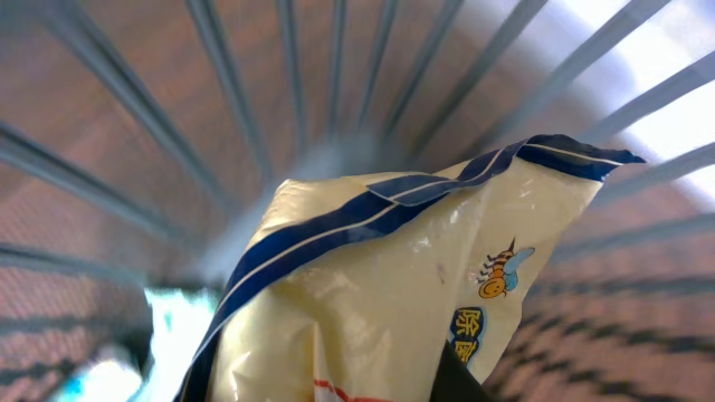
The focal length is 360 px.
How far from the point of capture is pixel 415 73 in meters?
0.27

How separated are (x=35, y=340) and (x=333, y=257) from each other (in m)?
0.22

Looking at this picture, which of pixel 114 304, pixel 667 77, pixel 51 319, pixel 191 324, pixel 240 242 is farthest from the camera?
pixel 240 242

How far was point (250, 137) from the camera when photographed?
0.732ft

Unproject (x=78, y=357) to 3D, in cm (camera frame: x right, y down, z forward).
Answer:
(-18.9, 10.5, 24.0)

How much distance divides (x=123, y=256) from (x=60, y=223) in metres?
0.06

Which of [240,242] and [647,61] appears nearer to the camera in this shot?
[647,61]

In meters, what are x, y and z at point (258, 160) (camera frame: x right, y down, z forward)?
(-0.071, -0.029, 0.251)

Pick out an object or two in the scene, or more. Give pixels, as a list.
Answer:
- packet [380,278]
- wires [231,87]

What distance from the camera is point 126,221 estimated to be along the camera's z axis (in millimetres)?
182

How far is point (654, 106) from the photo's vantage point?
0.18 metres

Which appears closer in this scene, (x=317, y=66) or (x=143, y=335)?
(x=317, y=66)

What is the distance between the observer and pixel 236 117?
0.20 metres

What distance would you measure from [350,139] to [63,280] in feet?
0.78

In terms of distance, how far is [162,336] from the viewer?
256 millimetres

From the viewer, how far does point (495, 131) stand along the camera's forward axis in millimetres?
263

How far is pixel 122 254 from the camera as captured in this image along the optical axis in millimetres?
198

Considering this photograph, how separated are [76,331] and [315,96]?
0.683 feet
